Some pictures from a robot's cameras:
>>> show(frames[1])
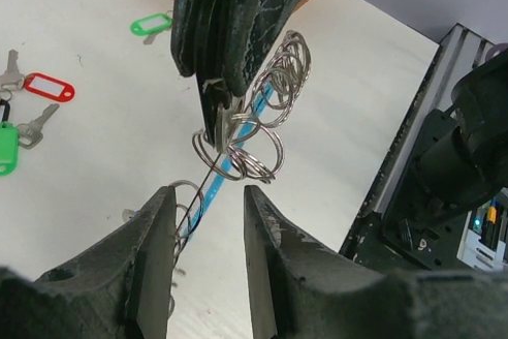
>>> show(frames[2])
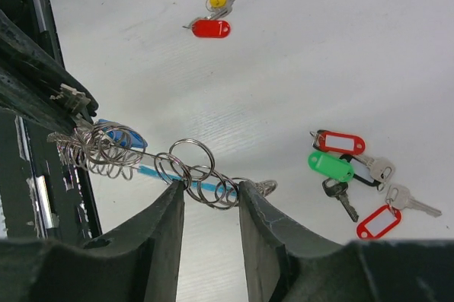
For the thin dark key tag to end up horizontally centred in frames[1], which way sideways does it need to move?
Right
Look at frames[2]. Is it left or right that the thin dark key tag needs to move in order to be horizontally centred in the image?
Left
